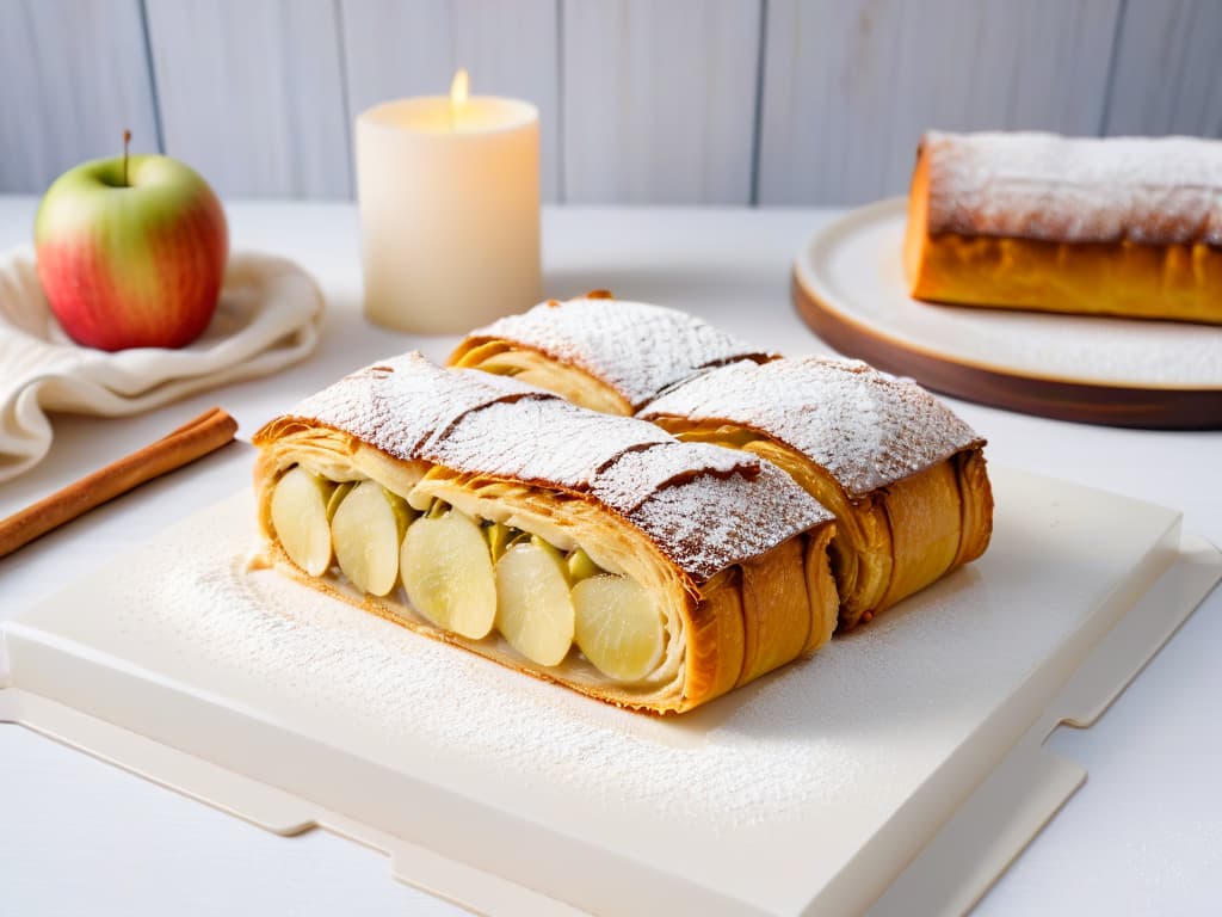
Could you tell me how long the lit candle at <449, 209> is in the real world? about 10.6 cm
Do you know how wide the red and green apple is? about 7.5 cm
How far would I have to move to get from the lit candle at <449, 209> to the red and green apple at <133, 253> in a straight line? about 12.6 cm
